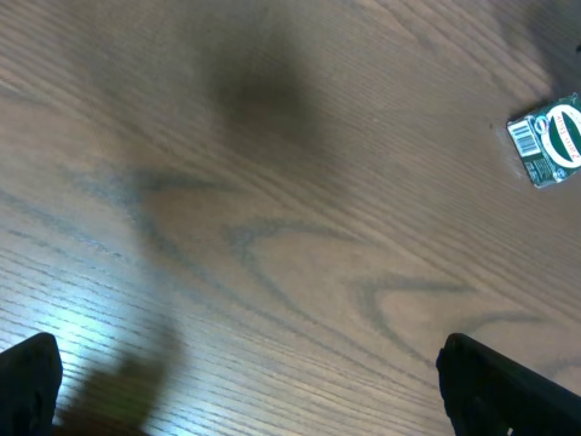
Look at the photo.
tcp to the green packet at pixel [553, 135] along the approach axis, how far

26.2 cm.

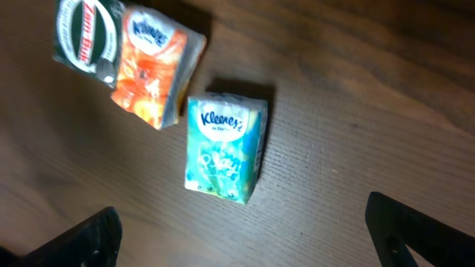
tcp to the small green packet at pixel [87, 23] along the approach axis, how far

11.8 cm.

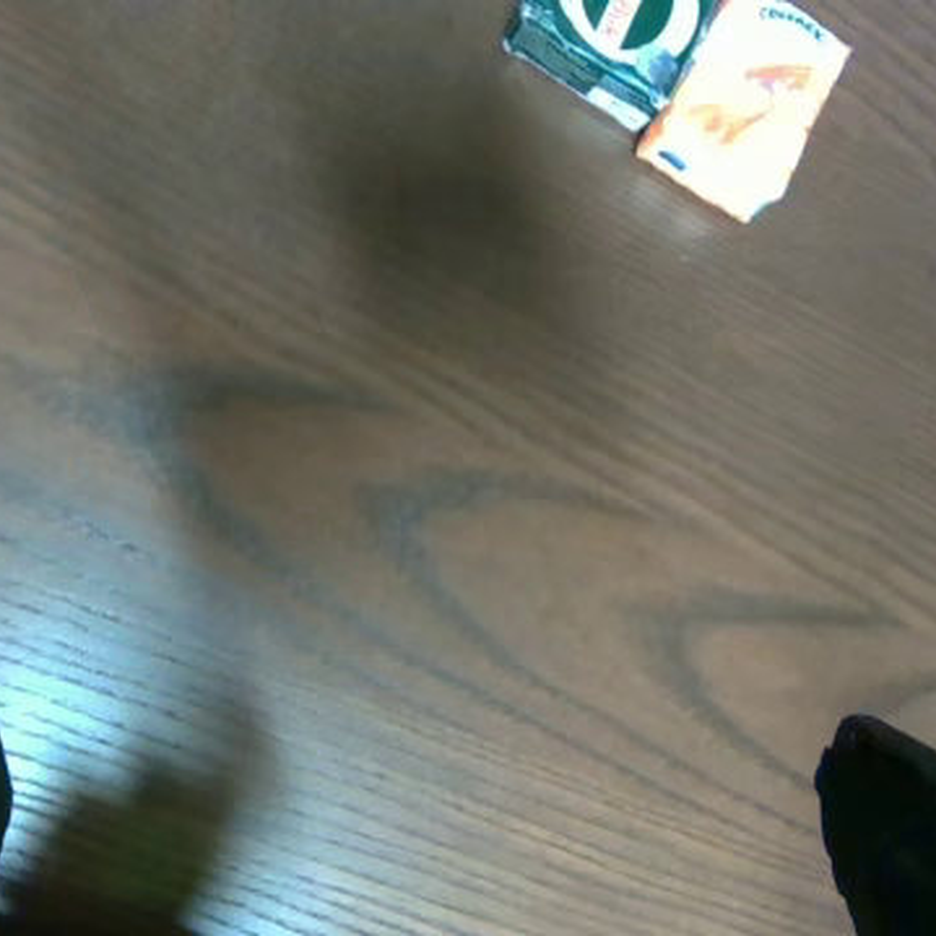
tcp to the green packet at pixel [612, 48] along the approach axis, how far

25.6 cm.

